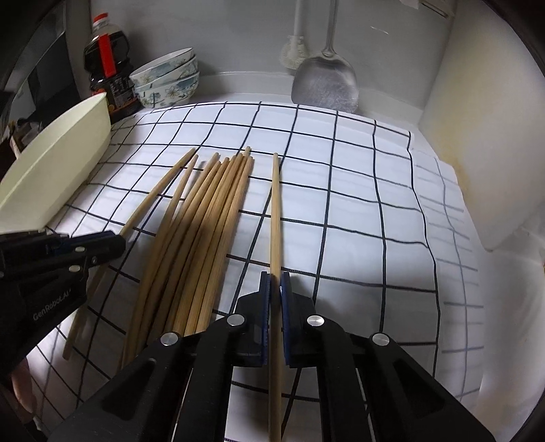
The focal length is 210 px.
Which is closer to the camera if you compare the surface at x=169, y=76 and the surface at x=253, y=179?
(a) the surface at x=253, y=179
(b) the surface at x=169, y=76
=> a
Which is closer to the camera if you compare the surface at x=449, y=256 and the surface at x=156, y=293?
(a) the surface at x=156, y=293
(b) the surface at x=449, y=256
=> a
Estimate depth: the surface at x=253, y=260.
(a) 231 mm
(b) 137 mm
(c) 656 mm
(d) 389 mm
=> b
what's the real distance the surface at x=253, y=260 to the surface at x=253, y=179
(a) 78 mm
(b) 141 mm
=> a
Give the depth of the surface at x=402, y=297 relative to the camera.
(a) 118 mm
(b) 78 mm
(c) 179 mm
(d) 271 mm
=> a
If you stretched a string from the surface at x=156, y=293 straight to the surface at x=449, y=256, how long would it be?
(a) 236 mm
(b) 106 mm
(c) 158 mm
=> a
